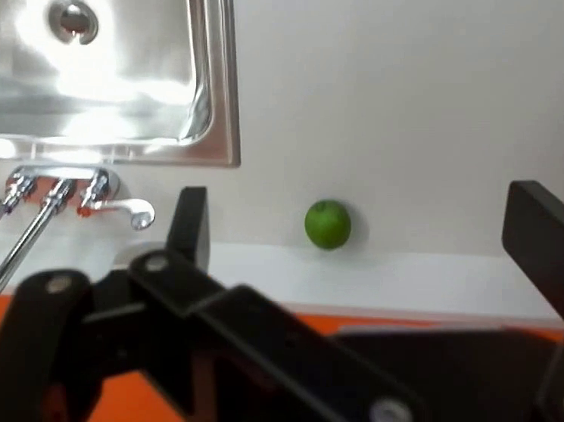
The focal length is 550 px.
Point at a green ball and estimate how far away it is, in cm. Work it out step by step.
Position in the image: (328, 224)
Endpoints: (327, 199), (327, 250)
Size in pixels = 250 - 199 = 51 px
True size: about 6.9 cm
Distance = focal length * true size / size in pixels = 550 * 6.9 / 51 = 74.4 cm
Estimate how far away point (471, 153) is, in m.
0.66
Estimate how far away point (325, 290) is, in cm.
72.2
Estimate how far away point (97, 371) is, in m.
0.11
